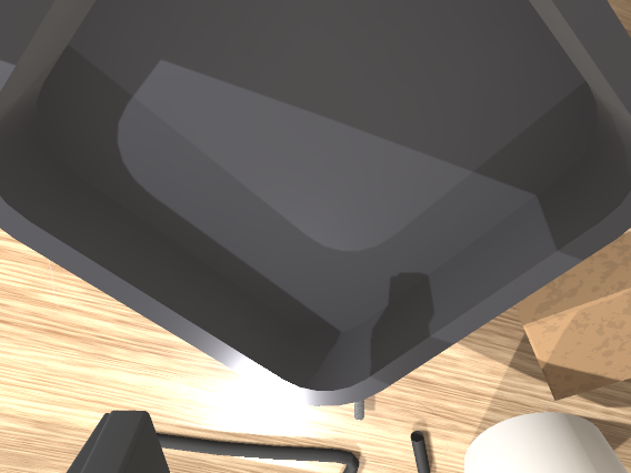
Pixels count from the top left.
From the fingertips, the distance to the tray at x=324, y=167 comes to 7.8 cm.
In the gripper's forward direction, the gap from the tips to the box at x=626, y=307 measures 5.2 cm.
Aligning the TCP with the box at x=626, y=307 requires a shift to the right.
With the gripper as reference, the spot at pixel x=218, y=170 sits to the left.
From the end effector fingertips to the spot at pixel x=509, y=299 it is 5.6 cm.
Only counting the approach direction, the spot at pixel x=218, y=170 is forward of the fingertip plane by 7.0 cm.
